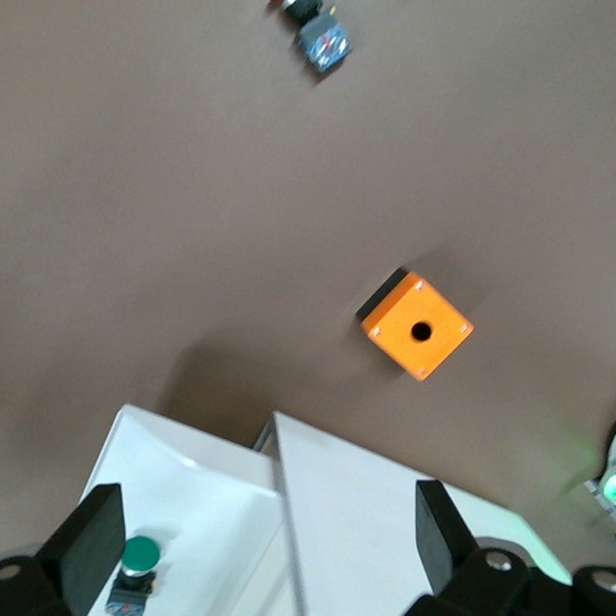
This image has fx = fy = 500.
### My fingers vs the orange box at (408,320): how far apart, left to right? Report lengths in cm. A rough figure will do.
11 cm right, more or less.

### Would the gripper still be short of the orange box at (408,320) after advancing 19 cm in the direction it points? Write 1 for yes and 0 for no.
1

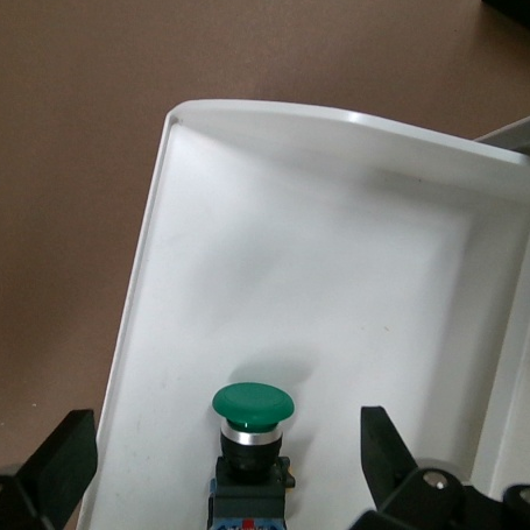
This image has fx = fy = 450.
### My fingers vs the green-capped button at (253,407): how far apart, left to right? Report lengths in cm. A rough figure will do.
1 cm right, more or less.

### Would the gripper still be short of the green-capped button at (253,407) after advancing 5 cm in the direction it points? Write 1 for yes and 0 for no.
0

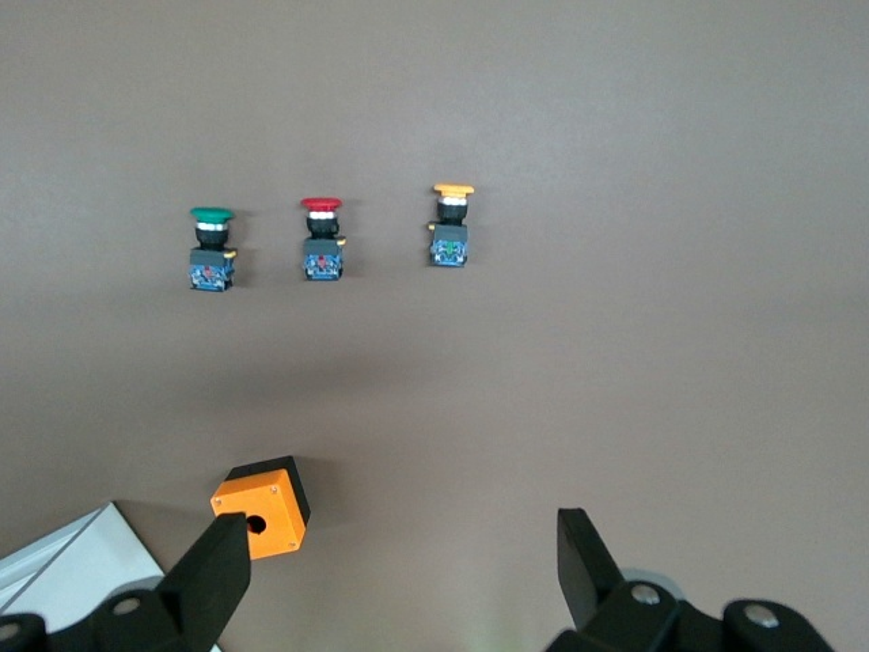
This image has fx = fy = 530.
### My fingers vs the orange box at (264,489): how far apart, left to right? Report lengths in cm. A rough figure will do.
16 cm left, more or less.

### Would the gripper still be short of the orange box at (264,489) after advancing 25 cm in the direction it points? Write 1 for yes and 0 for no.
1

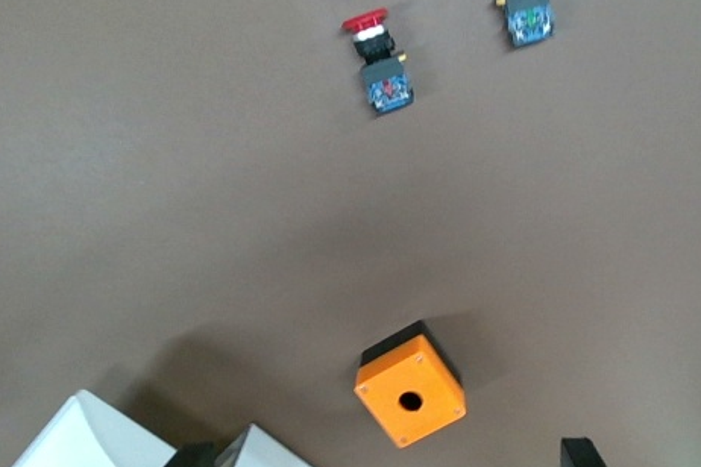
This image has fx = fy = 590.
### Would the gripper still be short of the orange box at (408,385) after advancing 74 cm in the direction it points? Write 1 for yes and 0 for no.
0

